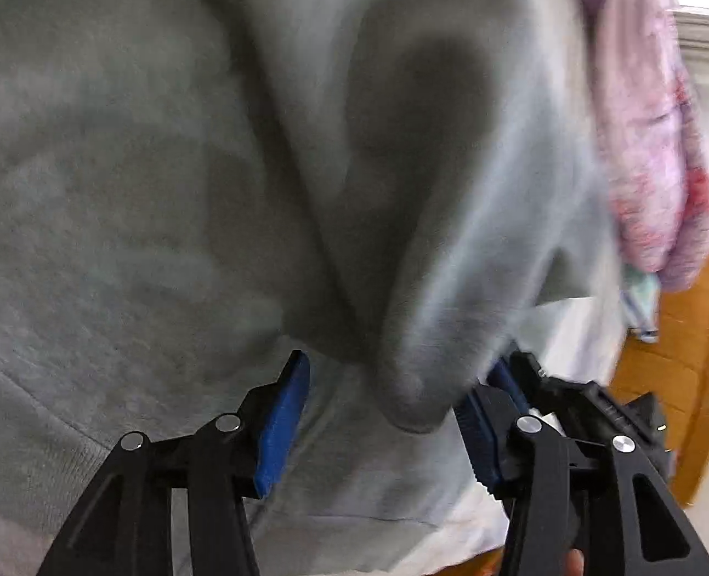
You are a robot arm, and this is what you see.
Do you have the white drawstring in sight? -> No.
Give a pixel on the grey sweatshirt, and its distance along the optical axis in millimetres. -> 169,184, 111 millimeters
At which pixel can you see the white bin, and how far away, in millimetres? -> Not in the image.
